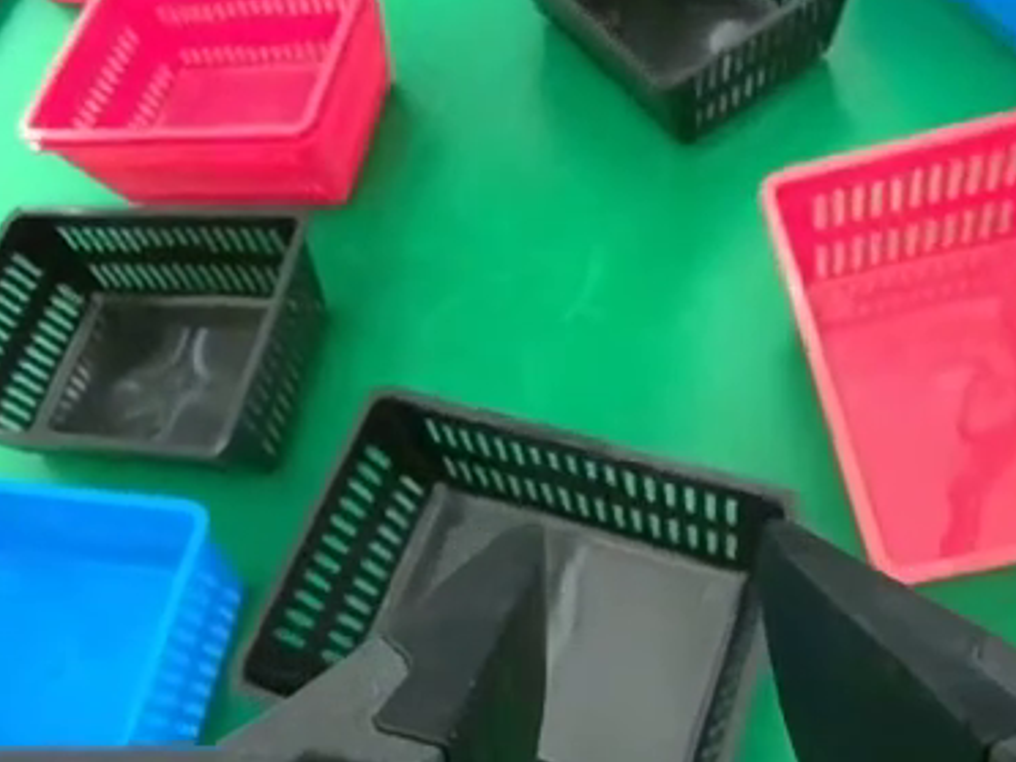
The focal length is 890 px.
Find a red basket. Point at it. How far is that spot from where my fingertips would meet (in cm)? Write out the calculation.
Where the fingertips would meet: at (654, 572), depth ≈ 11.0 cm
Red basket: at (211, 102), depth ≈ 45.8 cm
Ahead = object depth - fingertip depth = 45.8 - 11.0 = 34.8 cm
Right of the fingertips ≈ -19.8 cm
Down from the fingertips ≈ -18.4 cm
Distance = √(ahead² + right² + down²) = √(34.8² + (-19.8)² + (-18.4)²) = 44.1 cm
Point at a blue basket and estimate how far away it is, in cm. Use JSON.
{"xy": [15, 626], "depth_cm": 35.3}
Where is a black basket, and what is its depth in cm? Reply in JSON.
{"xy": [137, 326], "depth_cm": 41.3}
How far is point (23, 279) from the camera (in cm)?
39.2
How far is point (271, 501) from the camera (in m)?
0.36
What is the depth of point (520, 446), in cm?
30.0
